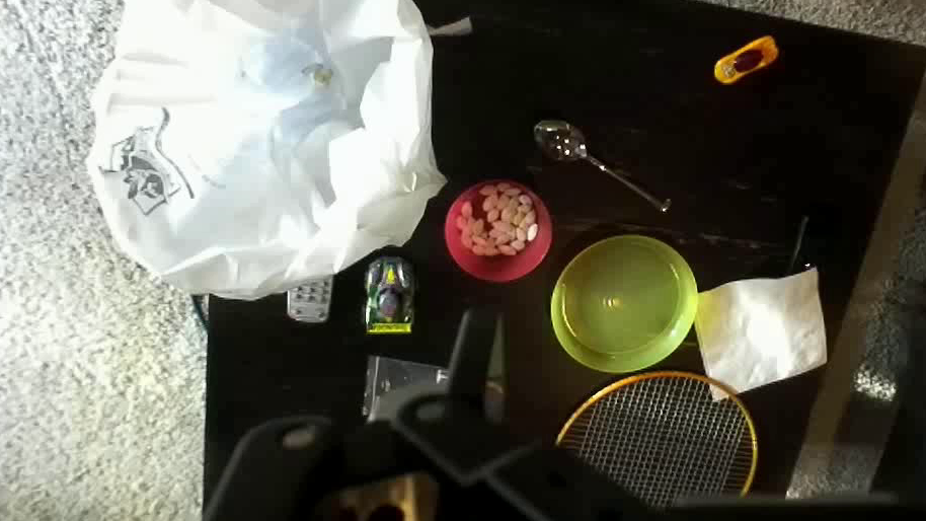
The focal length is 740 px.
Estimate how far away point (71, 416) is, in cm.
138.0
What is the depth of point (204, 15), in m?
0.561
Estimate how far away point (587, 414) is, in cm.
98.1
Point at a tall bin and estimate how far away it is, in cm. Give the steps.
Location: (263, 105)
Opposite edges: (94, 118), (430, 87)
Size in the image = √((430 - 94)² + (118 - 87)²) = 337 px
Real size ≈ 25.6 cm
Distance = focal length × real size / size in the image = 740 × 25.6 / 337 = 56.2 cm
